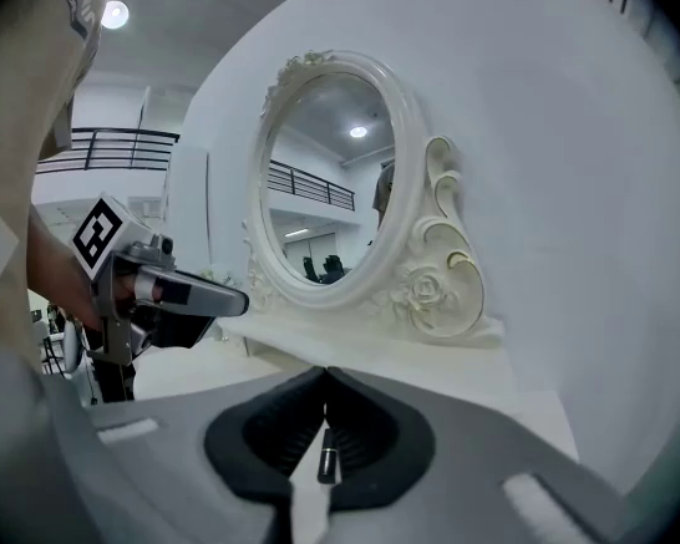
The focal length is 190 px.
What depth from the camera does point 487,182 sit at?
229 mm

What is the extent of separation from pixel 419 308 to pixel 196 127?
2.583 m

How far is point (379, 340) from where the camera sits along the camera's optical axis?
340 millimetres

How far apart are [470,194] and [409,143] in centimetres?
12.7

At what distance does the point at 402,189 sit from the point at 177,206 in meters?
1.315

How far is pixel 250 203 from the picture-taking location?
1.901 ft

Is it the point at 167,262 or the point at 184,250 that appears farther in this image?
the point at 184,250

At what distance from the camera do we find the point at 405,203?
0.936 ft

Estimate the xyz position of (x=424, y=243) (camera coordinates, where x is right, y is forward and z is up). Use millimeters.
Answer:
(131, 281, 45)

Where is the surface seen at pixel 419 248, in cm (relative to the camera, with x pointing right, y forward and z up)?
(12.6, 28.8, 3.8)

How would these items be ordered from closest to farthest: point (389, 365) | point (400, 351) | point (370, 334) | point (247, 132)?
point (389, 365)
point (400, 351)
point (370, 334)
point (247, 132)

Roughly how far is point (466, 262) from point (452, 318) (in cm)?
8.9

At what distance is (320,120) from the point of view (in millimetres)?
416

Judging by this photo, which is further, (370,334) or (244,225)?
(244,225)

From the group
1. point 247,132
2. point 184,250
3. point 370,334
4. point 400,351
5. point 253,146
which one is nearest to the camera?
point 400,351

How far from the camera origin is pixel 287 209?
53.0 cm

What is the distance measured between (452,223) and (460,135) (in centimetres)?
15.1

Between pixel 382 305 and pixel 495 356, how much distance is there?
201 millimetres

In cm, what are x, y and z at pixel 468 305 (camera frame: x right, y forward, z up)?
(19.3, 25.1, -4.9)

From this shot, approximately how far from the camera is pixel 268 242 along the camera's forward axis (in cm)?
57.5

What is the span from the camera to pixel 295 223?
513 mm

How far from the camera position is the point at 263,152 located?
538 millimetres

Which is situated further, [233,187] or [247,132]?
[233,187]
